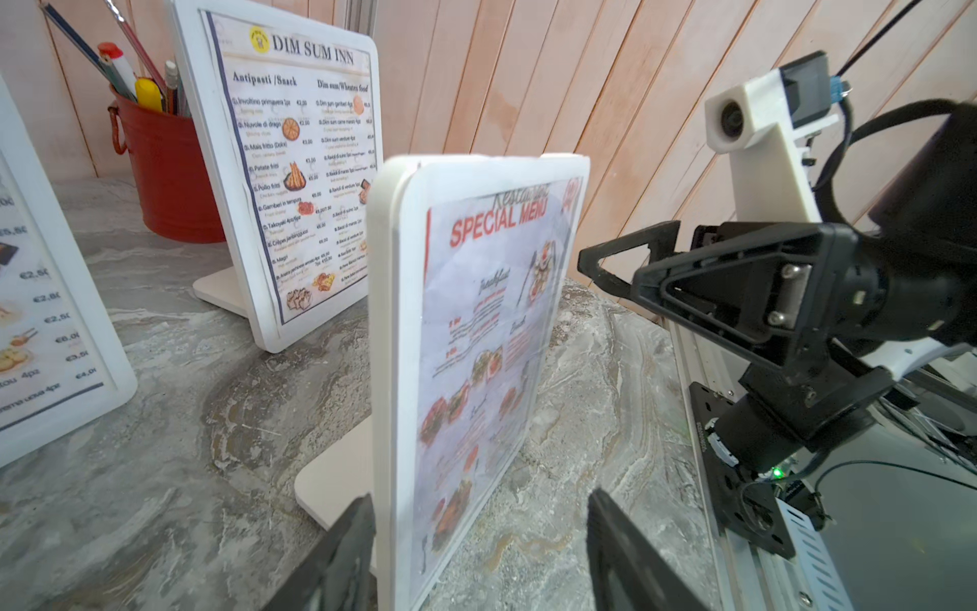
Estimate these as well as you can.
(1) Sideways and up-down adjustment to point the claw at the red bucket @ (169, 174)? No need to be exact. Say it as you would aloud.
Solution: Twenty-eight centimetres left / five centimetres up.
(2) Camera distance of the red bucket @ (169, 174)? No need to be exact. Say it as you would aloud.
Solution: Thirty-one centimetres.
